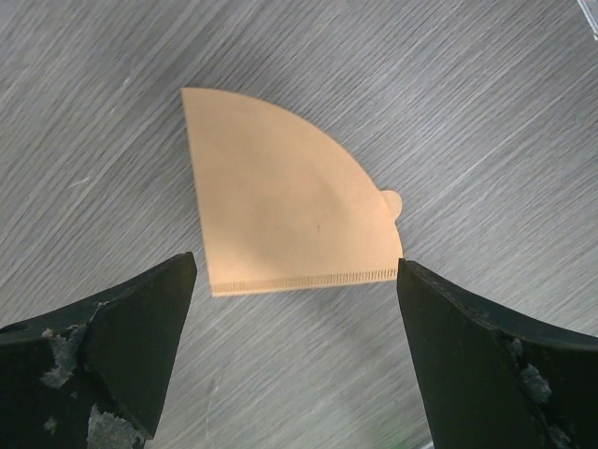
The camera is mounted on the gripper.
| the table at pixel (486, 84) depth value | 0.18m. |
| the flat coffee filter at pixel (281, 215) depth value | 0.20m. |
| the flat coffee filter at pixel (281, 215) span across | 0.09m. |
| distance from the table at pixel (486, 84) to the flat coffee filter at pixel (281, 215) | 0.13m. |
